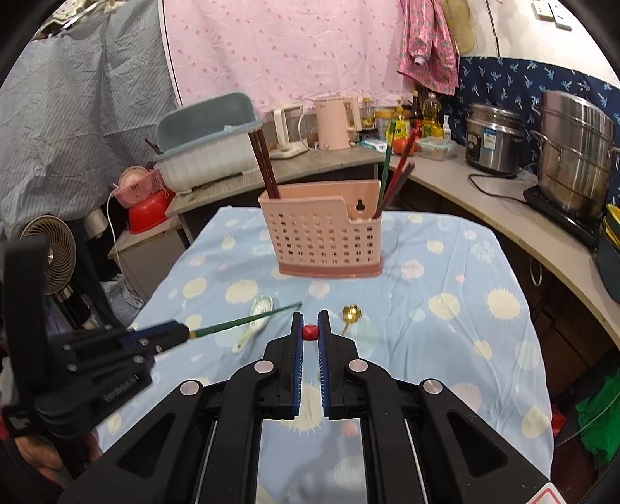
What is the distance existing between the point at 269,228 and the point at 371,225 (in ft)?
0.548

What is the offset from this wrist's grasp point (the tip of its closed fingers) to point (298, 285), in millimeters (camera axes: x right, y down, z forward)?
(-25, 6, 284)

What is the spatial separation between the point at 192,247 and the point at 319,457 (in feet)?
1.740

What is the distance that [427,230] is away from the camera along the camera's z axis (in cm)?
45.9

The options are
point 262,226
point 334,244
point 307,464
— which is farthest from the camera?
point 262,226

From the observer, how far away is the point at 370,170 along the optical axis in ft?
2.968

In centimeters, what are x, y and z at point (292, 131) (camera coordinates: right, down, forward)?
(-8.0, -53.4, 88.9)

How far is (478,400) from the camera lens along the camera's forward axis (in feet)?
0.639

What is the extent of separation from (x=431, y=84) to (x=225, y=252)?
51.23 inches

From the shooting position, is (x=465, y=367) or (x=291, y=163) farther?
(x=291, y=163)

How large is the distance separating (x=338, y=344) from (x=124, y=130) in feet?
3.945

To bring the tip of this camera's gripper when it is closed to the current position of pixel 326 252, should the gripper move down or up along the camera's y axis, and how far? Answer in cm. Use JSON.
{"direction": "up", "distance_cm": 5.1}

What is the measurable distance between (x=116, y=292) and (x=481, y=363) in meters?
1.230

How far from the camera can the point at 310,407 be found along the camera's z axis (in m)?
0.245

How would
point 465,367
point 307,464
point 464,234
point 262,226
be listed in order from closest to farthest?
point 307,464 → point 465,367 → point 464,234 → point 262,226

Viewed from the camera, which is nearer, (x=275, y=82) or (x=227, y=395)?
(x=227, y=395)

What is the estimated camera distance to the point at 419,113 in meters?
0.949

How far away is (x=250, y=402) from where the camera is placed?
0.195 feet

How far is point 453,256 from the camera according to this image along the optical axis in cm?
39.4

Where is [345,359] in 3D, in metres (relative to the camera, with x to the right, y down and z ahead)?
(0.013, 0.037, 0.084)

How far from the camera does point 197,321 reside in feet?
1.225

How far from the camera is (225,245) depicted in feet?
1.777

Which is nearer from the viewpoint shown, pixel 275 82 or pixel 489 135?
pixel 489 135

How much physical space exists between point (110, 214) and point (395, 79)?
5.045 feet

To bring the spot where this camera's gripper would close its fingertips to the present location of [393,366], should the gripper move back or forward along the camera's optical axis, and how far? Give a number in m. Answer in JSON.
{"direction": "forward", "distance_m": 0.138}

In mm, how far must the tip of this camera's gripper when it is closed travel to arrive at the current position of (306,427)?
179

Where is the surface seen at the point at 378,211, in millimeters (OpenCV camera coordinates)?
(96, -70, 331)
